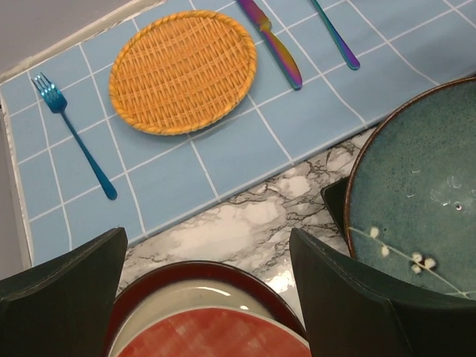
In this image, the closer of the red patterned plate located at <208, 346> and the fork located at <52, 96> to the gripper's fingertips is the red patterned plate.
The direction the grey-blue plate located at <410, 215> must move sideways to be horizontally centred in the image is left.
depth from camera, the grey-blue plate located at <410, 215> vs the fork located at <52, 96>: closer
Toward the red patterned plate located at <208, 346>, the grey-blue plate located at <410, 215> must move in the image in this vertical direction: down.
